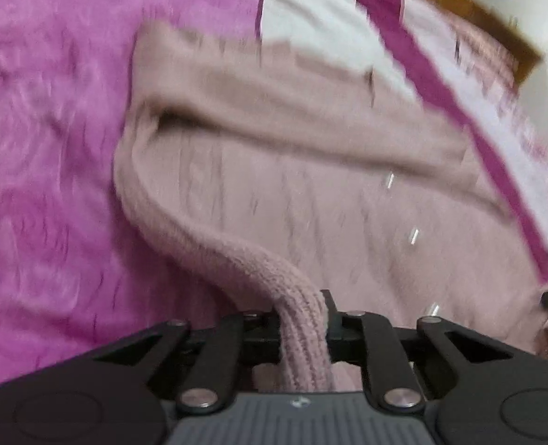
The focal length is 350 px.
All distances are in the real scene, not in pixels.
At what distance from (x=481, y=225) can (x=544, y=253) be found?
184mm

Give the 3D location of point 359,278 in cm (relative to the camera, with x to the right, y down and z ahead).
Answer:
(6.2, 4.1, 24.7)

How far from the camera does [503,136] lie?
2.132ft

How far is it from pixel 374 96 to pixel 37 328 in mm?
464

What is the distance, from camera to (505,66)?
3.622ft

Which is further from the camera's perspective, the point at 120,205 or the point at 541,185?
the point at 541,185

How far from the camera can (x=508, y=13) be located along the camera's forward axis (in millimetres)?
1960

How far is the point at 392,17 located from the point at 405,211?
908 mm

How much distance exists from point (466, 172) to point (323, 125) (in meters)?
0.229

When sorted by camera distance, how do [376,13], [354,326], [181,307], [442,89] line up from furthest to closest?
[376,13], [442,89], [181,307], [354,326]

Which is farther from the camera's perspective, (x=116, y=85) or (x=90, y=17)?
(x=90, y=17)

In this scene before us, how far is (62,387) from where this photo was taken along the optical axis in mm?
58

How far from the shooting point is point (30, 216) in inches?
6.66

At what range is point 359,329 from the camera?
0.326 ft

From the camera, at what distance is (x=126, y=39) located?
1.017 ft

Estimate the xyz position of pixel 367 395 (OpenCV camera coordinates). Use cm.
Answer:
(1.8, 3.4, 6.1)

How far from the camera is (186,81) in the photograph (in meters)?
0.269

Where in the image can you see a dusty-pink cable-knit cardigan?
(295, 187)
